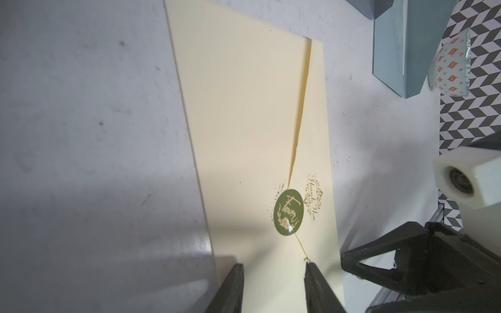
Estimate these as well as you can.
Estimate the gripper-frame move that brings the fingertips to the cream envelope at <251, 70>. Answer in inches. Left by 0.3 inches; up by 3.5 inches; forward by 2.1 inches.
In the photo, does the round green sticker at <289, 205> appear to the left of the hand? no
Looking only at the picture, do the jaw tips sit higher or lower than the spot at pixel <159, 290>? Higher.
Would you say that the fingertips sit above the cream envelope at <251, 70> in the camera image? No.
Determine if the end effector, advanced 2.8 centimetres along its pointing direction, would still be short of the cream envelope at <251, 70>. yes
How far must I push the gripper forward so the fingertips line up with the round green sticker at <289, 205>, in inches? 1.5 inches.
